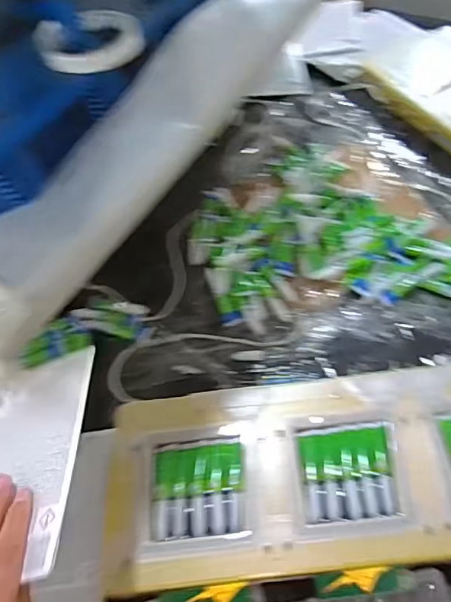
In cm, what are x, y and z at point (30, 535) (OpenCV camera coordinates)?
(-12.1, 14.8, 32.9)

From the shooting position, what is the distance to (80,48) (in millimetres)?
513

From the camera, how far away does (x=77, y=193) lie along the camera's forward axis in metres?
0.502

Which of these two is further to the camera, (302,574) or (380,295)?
(380,295)

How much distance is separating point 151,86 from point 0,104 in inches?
5.81

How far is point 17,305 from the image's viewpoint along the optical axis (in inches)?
17.18

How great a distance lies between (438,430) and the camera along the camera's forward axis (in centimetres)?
43.4

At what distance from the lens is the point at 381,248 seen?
577 mm

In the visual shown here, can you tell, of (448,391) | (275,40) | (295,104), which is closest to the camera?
(448,391)

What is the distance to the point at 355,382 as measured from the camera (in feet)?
1.562

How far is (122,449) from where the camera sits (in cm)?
48.0

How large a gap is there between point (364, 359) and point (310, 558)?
0.216 m

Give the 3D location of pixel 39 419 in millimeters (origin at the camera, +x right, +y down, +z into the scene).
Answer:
(-140, 91, 402)

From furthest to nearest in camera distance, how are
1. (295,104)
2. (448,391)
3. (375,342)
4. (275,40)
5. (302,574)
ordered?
1. (295,104)
2. (275,40)
3. (375,342)
4. (448,391)
5. (302,574)

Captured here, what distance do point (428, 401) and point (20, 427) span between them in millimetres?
352

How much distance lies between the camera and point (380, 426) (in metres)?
0.446

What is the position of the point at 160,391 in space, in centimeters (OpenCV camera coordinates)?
(-6.4, 9.4, 52.4)

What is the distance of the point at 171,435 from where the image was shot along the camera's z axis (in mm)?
480

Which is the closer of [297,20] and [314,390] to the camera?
[314,390]

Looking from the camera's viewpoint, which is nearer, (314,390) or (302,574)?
(302,574)

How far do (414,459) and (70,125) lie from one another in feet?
1.500

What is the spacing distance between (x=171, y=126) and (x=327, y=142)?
0.942ft

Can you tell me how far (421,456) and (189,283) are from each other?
338 millimetres
